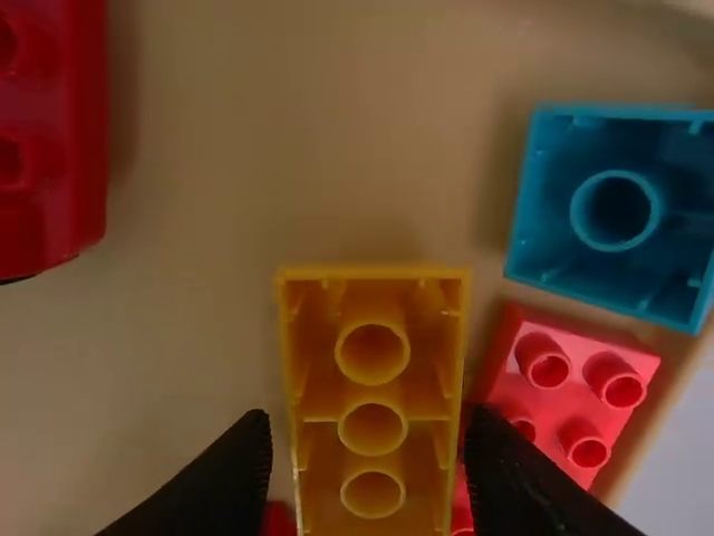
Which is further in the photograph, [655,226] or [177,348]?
[177,348]

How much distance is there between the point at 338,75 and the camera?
3.21 inches

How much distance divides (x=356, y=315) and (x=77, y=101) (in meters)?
0.06

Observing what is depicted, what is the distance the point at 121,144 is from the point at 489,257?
0.259ft

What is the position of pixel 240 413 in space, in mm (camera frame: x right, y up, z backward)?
(-31, -35, -108)

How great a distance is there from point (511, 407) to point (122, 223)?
0.09m

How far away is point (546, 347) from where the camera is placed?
0.289 feet

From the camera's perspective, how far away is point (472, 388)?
10.0 cm

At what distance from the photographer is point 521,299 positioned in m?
0.10

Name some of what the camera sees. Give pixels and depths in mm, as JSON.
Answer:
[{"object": "teal block", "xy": [616, 213], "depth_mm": 77}, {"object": "pinkish red block", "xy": [569, 391], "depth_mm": 92}]

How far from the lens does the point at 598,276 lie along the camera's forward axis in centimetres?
7.9

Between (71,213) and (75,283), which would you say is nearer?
(71,213)

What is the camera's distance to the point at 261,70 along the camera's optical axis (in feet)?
0.27

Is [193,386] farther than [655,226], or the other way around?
[193,386]

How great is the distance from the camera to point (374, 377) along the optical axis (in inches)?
3.02

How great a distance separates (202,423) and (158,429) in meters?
0.01

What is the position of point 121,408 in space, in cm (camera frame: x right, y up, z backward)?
(-6.2, -3.4, -10.9)

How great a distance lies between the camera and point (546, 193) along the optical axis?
8.0 cm
